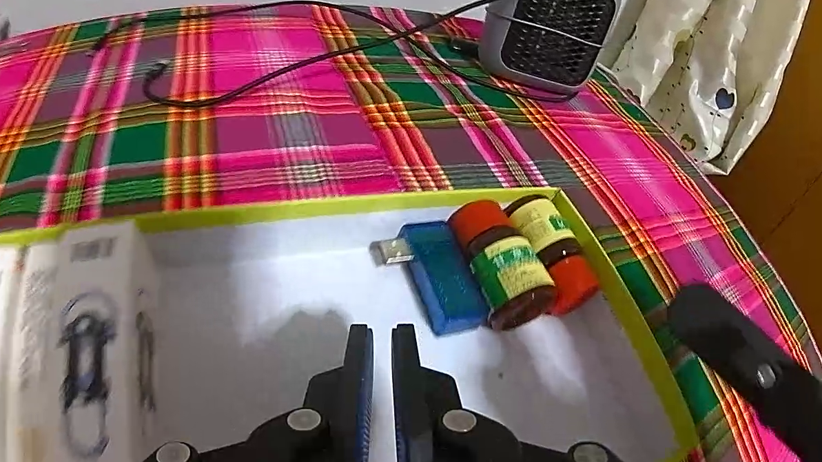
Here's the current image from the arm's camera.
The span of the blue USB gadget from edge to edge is 1 inch.
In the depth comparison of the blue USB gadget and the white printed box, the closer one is the white printed box.
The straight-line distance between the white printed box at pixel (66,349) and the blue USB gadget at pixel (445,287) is 6 inches.
